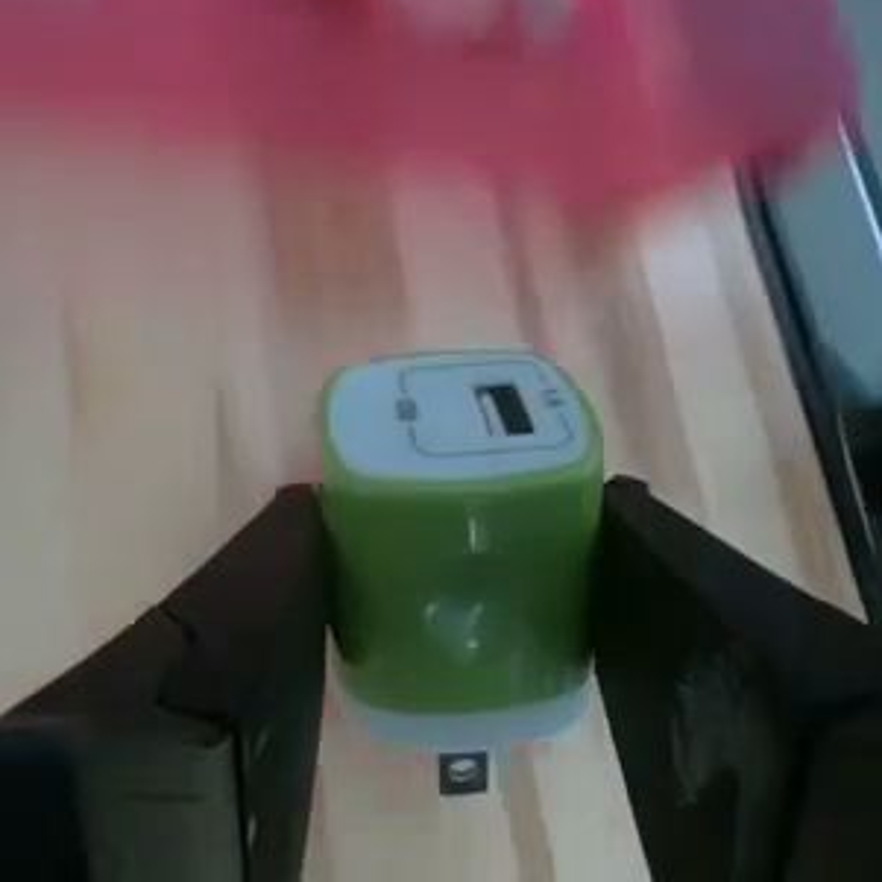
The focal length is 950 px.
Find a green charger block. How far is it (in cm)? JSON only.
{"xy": [455, 517], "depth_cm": 9.0}
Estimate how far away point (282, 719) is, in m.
0.075
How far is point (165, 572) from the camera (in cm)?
20.5
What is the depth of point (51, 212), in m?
0.220
